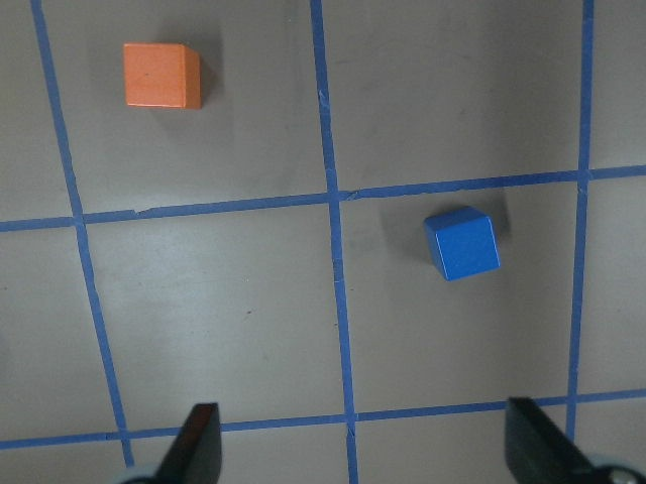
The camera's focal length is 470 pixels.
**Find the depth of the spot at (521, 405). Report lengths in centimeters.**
About 13.7 centimeters

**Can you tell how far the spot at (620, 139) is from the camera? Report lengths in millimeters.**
About 437 millimeters

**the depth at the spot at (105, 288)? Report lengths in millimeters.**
About 468 millimeters

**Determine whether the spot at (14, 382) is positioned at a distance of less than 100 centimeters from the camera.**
Yes

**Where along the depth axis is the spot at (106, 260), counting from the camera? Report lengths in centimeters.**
About 46.1 centimeters

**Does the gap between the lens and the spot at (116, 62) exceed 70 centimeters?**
No

